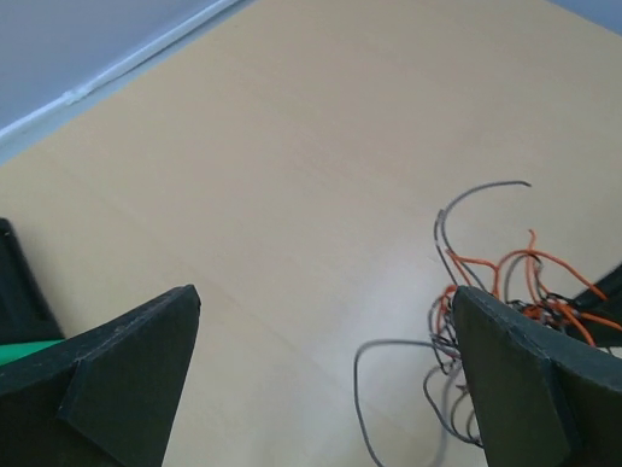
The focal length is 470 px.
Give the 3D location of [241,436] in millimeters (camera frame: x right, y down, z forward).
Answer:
(-49, 144, 336)

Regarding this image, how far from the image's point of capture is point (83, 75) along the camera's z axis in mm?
514

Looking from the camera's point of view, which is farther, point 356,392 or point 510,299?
point 510,299

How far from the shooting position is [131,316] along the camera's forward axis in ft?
0.382

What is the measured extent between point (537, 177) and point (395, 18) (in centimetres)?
28.0

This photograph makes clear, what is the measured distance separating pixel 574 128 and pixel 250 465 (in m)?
0.475

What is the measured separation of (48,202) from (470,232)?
383 mm

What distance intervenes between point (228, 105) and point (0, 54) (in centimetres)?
20.2

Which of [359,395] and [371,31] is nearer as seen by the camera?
[359,395]

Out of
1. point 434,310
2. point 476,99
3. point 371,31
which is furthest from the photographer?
point 371,31

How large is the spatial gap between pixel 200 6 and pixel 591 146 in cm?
48.3

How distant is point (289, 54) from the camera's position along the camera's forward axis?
0.552 metres

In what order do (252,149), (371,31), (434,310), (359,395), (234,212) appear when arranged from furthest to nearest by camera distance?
(371,31) > (252,149) > (234,212) > (434,310) > (359,395)

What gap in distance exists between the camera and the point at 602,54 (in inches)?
22.86

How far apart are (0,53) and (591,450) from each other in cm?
52.5

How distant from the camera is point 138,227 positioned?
0.423m

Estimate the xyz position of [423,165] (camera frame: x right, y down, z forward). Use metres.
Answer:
(0.114, -0.068, 0.473)

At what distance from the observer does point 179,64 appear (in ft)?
1.759

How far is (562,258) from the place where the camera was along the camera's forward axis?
42.0cm

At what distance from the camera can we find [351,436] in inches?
13.26

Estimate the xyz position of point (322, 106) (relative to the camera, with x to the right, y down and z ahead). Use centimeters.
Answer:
(1.3, -13.6, 51.0)

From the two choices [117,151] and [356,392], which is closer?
[356,392]

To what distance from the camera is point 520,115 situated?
516mm
